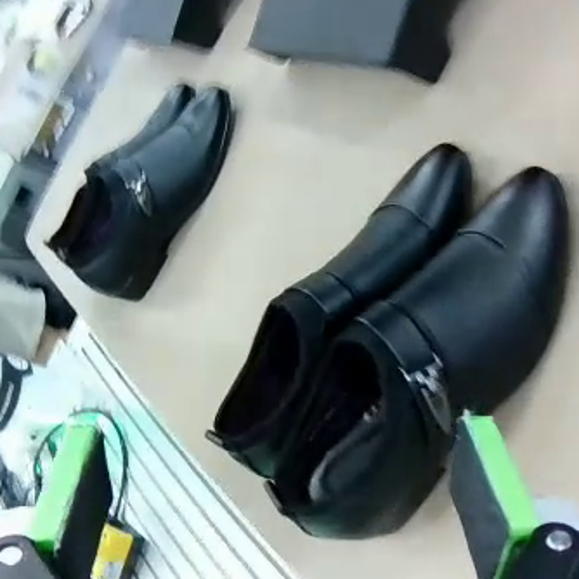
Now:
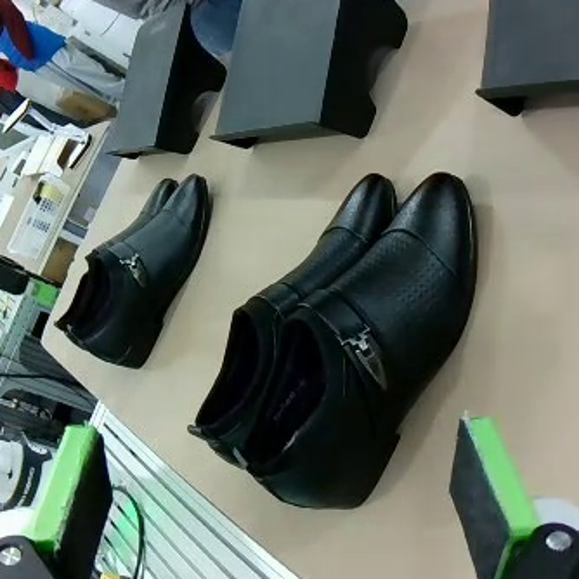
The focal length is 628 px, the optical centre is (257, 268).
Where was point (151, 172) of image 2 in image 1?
[163, 63]
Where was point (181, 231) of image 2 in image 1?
[196, 151]
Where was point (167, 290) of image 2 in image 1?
[175, 219]
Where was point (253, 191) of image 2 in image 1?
[286, 116]
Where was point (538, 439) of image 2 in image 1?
out of view
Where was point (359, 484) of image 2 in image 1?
[396, 518]
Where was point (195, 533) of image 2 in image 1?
[182, 478]
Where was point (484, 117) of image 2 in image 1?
out of view
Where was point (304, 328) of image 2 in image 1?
[362, 352]
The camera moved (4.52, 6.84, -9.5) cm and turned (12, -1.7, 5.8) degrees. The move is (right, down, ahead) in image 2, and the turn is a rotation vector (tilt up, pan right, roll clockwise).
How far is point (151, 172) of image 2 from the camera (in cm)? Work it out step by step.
Match in image 1: (163, 63)
Lens distortion: too large to triangulate
Estimated depth ~ 103.6 cm
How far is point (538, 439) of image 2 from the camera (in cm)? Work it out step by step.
Match in image 1: out of view, so can't triangulate
Estimated depth ~ 35.1 cm
